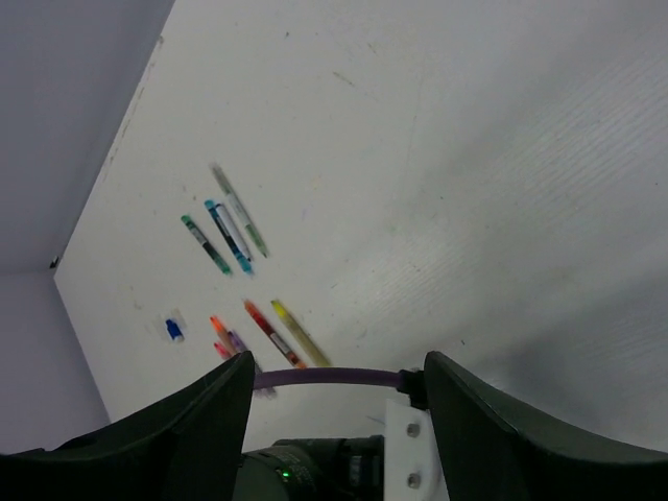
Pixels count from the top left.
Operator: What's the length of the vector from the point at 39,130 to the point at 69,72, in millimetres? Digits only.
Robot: 122
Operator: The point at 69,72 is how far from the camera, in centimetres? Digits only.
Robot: 57.4
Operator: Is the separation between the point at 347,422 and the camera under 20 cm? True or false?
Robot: false
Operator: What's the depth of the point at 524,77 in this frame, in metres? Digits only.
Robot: 0.290
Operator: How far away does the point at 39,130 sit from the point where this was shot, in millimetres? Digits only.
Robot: 632
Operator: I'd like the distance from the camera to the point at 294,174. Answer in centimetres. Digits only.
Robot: 43.7
